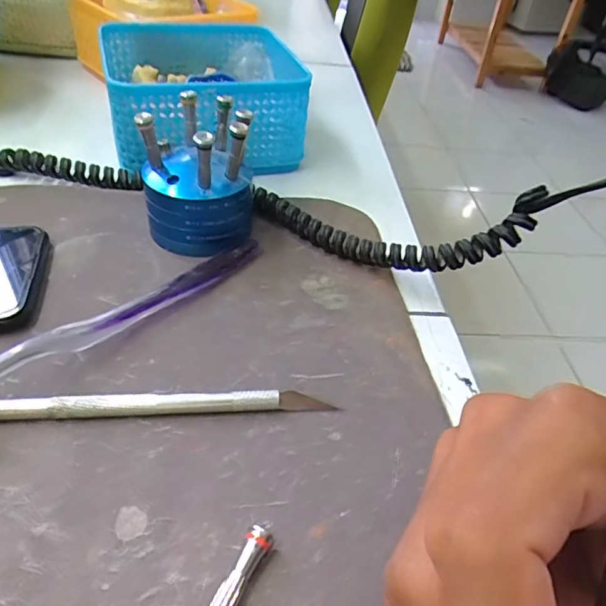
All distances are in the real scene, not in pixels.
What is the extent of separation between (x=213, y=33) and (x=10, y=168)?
0.188 m

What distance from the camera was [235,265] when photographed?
0.267 meters

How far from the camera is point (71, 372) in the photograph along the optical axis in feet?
0.689

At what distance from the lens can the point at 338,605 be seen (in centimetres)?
15.4

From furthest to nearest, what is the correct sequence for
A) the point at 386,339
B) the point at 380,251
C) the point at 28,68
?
the point at 28,68 > the point at 380,251 > the point at 386,339

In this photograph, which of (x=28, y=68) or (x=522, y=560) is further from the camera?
(x=28, y=68)

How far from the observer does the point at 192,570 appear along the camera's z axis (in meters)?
0.157

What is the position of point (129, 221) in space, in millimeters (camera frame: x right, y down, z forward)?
(-101, -47, 293)

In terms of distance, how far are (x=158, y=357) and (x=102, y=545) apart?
81 mm

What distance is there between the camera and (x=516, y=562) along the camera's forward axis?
0.087m

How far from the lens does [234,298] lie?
0.254 metres

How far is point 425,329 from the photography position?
0.829ft

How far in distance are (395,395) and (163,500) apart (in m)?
0.103

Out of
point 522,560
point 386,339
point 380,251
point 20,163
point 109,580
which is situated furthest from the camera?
point 20,163

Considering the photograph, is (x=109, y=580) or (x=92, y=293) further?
(x=92, y=293)

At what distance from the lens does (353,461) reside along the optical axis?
191 millimetres

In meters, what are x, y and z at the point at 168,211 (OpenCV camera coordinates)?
(-0.069, -0.047, 0.258)

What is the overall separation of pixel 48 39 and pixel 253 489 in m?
0.485

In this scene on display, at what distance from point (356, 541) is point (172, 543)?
0.061 meters

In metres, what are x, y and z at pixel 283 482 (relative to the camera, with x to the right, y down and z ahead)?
(-0.007, 0.065, 0.183)

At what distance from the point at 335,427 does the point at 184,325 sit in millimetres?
86

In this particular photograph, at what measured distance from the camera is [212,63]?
0.410 meters
